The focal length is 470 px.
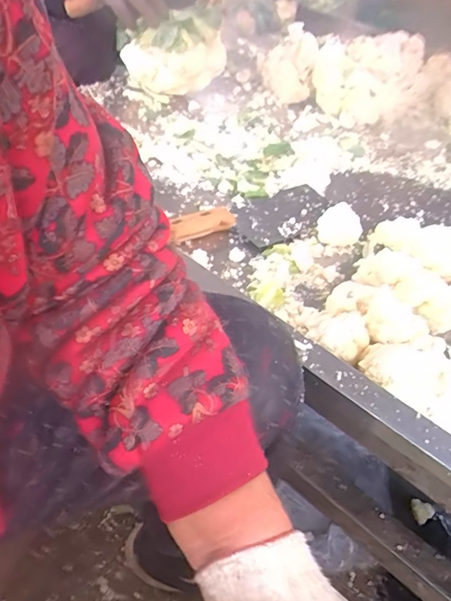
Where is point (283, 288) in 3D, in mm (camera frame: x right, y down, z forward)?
(71, -15, 578)

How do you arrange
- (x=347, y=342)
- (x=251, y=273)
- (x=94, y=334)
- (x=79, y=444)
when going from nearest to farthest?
1. (x=94, y=334)
2. (x=79, y=444)
3. (x=347, y=342)
4. (x=251, y=273)

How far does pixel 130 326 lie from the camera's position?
0.28m

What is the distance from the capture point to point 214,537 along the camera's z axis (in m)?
0.26

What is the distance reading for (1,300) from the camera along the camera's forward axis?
0.23m

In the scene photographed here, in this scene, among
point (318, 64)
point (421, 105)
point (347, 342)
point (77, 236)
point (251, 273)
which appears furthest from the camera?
point (421, 105)

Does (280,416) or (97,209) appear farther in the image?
(280,416)

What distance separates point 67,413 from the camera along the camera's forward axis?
35.3 cm

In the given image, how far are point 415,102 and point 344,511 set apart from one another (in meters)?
1.01

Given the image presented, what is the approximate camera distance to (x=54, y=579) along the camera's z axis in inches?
26.66

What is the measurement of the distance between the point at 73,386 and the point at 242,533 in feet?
0.45

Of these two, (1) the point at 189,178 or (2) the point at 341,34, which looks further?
(2) the point at 341,34

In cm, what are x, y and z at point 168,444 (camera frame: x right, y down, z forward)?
(-3.3, 8.3, 27.4)

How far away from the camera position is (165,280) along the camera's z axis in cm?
30.3

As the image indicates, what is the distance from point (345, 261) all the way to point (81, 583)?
590mm

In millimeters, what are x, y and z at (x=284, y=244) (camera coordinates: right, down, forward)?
(80, -76, 640)

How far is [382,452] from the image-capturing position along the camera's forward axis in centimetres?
46.8

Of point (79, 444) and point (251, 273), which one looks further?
point (251, 273)

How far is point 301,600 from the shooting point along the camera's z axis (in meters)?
0.23

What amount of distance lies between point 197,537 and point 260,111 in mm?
841

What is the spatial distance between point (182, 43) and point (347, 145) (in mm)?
340

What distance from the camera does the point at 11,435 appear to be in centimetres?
34.7

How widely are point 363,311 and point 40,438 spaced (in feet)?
1.10
